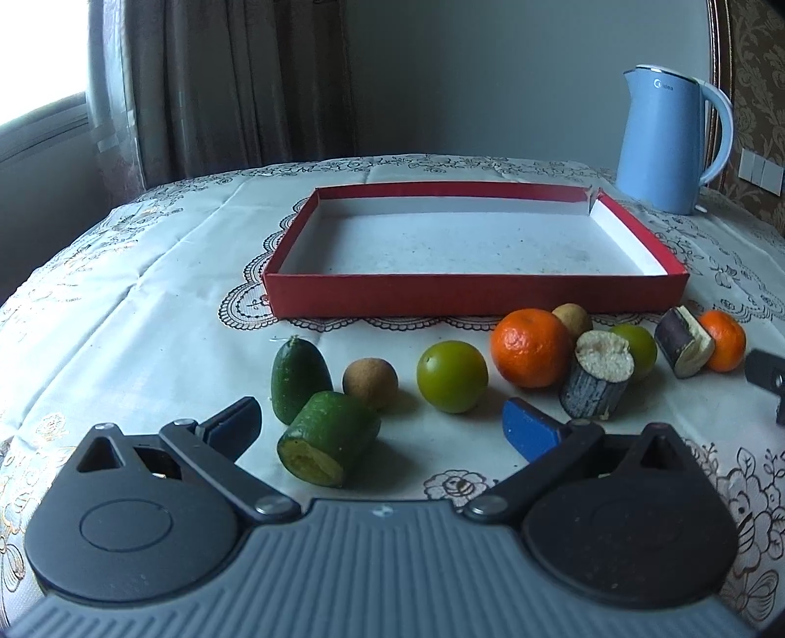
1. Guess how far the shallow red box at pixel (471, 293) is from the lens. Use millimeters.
roughly 217 mm
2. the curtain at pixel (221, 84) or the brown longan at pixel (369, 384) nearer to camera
the brown longan
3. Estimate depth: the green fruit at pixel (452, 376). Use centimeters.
roughly 15.8 cm
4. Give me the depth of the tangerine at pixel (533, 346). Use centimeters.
roughly 16.4 cm
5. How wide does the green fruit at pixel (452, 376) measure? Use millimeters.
roughly 33 mm
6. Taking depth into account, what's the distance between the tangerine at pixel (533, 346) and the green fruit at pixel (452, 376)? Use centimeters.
roughly 4.3 cm
